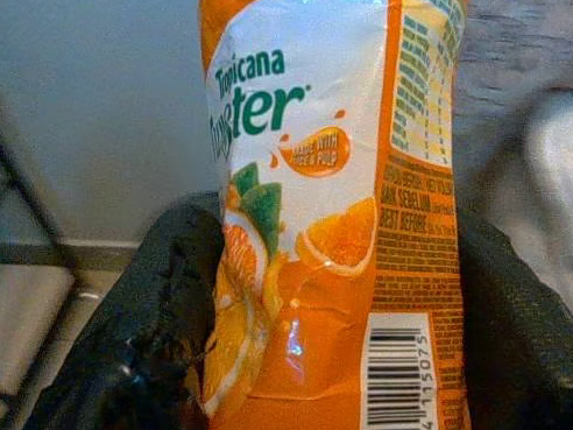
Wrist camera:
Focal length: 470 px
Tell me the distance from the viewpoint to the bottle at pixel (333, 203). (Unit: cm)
6.6 centimeters.
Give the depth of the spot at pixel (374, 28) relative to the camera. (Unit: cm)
6.8 centimeters.
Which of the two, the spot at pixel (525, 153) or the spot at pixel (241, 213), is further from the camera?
The spot at pixel (525, 153).
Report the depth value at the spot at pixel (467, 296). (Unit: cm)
7.7 centimeters.
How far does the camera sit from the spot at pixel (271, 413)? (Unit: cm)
6.2 centimeters.
